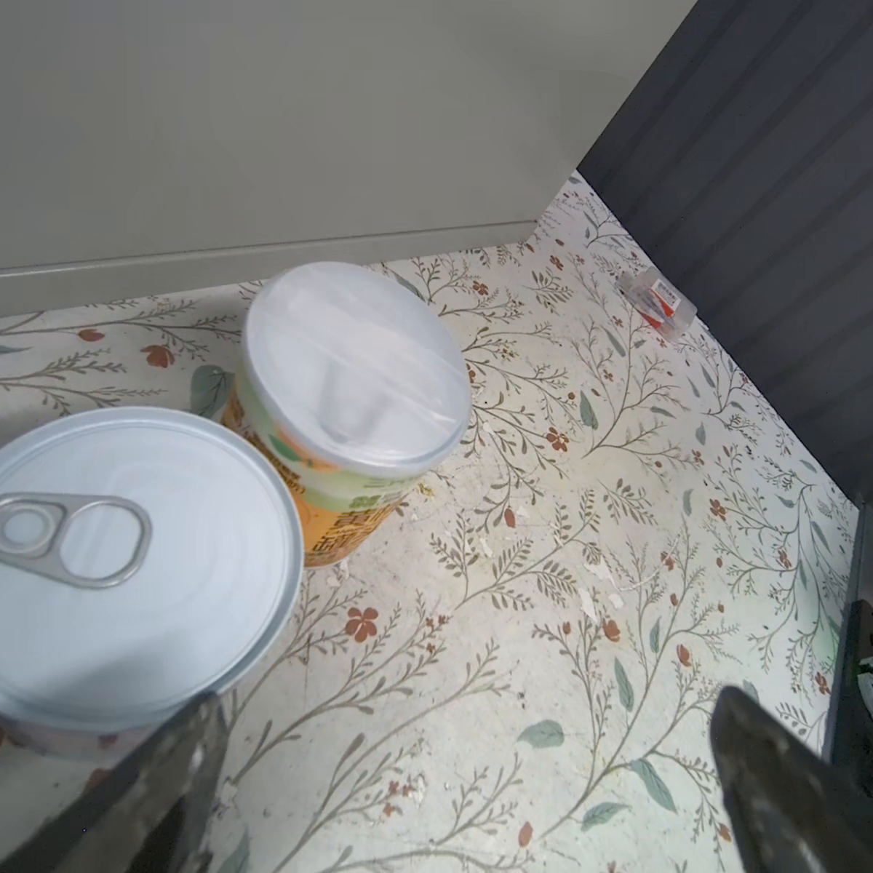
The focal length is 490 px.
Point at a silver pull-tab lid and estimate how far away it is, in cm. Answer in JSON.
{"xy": [17, 525], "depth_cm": 10.9}
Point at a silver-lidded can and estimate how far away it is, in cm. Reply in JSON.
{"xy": [113, 559], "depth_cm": 11.6}
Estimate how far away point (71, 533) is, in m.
0.114
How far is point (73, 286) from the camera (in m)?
0.194
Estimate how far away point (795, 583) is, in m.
0.400
